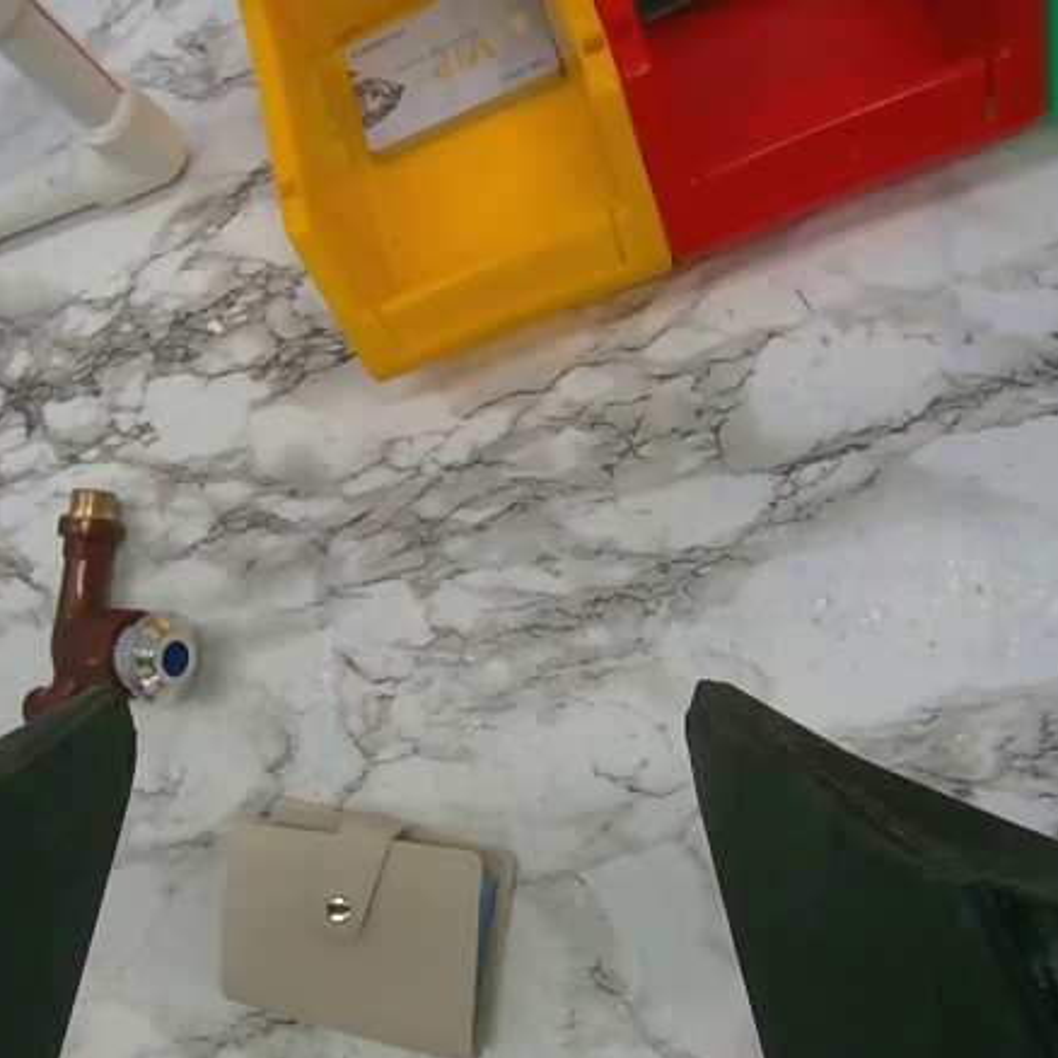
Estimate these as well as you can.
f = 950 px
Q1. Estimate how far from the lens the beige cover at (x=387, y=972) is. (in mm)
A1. Approx. 348 mm.

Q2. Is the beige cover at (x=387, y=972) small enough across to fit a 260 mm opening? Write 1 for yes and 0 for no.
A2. 1

